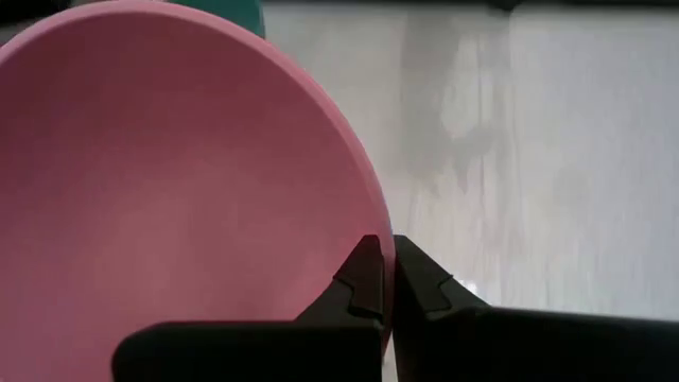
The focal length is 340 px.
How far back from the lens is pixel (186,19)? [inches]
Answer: 3.6 in
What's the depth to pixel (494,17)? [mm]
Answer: 480 mm
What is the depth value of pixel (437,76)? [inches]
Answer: 17.5 in
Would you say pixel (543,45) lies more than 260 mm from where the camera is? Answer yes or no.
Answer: Yes
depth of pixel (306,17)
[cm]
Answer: 51.5 cm
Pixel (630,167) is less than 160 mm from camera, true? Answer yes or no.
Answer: No
